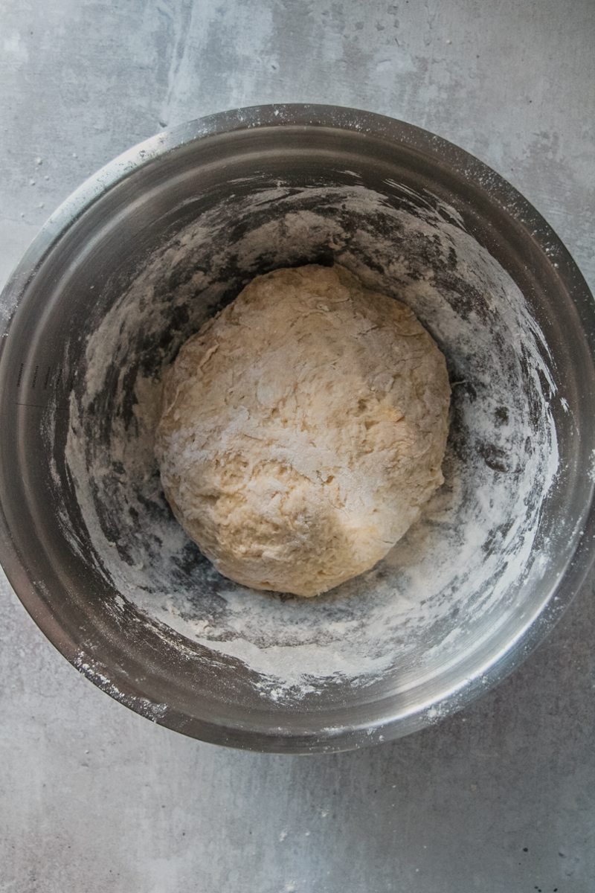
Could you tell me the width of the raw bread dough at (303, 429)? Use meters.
0.145 m.

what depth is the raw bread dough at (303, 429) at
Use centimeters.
43.3 cm.

